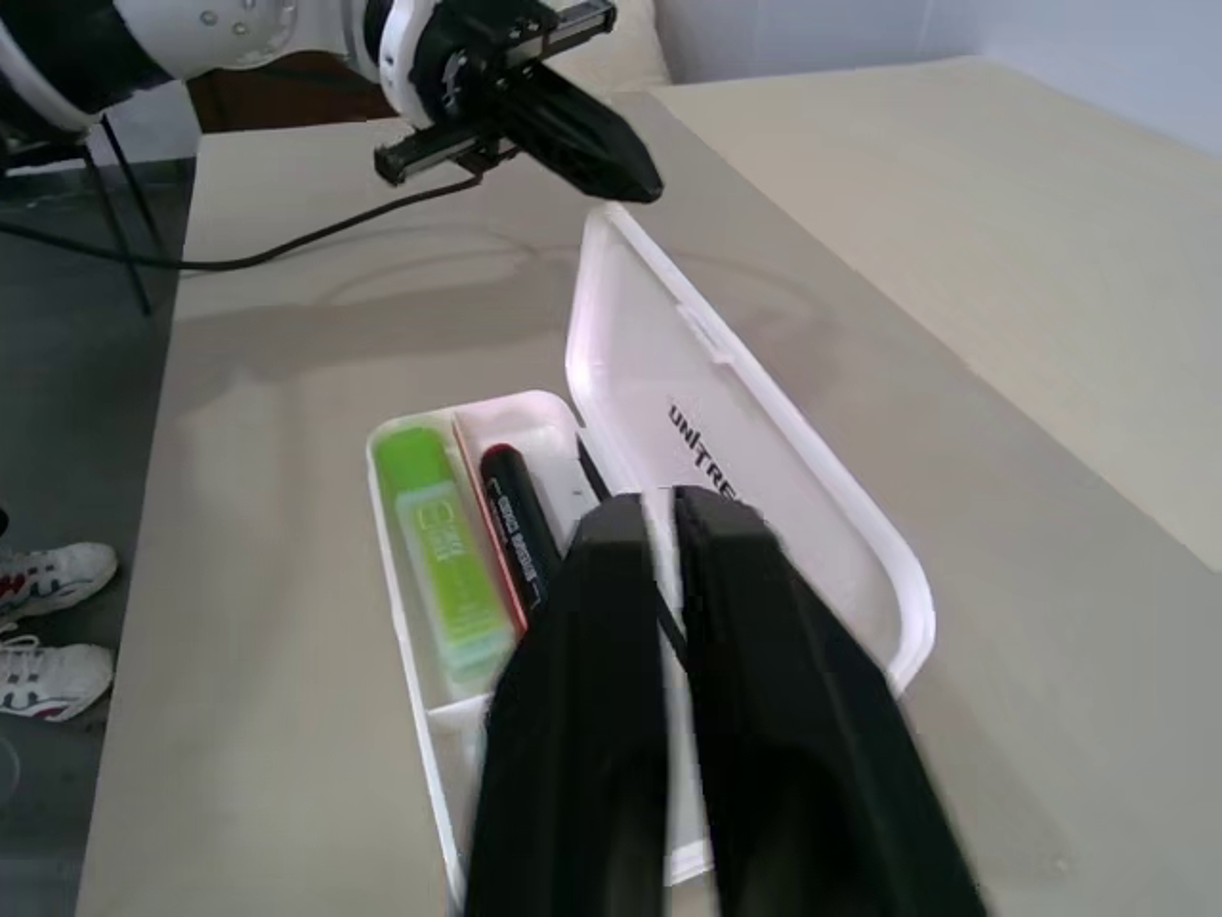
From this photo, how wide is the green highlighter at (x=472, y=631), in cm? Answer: 2.2 centimeters
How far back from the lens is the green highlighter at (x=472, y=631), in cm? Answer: 24.7 centimeters
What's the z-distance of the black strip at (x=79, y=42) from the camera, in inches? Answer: 11.1 inches
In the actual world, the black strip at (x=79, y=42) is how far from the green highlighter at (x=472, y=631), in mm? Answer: 265 millimeters
